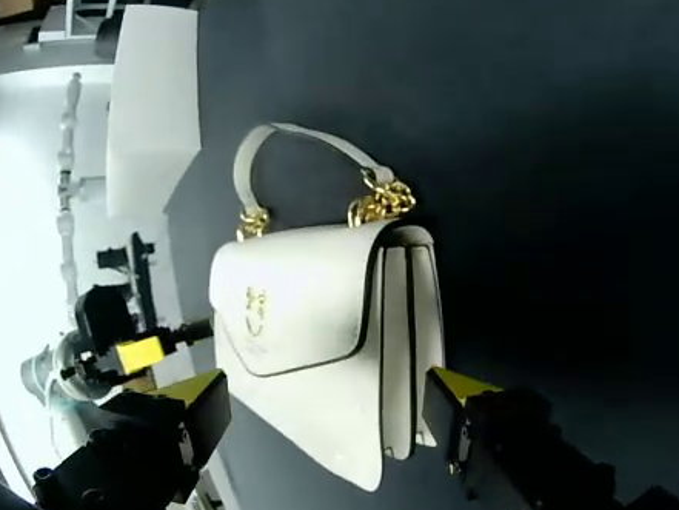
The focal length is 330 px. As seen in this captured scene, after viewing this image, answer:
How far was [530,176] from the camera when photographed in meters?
0.122

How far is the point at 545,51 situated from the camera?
0.102 metres

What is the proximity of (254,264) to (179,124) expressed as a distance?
0.344 m

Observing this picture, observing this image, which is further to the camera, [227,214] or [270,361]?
[227,214]

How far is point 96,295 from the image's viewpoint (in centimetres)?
30.7

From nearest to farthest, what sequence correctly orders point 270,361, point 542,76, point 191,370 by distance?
point 542,76 → point 270,361 → point 191,370

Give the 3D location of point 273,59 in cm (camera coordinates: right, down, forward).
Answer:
(-6.1, -18.4, 26.3)

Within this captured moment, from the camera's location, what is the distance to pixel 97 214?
6.983ft

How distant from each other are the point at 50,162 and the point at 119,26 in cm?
130.5

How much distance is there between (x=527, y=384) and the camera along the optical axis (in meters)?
0.129

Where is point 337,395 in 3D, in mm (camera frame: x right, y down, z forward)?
(0, 68, 149)

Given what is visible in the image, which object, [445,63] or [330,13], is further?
[330,13]

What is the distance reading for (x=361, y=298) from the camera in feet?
0.431

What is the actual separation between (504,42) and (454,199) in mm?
84

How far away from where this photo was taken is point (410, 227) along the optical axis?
0.502 feet

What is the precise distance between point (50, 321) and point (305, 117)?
2.650 m

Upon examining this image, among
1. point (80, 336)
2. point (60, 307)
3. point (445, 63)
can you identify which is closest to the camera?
point (445, 63)

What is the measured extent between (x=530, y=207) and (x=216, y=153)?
0.372 meters

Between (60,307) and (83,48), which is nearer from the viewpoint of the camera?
(60,307)

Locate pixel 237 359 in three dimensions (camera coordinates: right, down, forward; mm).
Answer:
(-78, 81, 235)

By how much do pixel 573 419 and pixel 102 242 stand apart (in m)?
2.881

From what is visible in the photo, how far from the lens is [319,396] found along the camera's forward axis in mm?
161

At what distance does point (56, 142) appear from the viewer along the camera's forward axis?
1862 mm
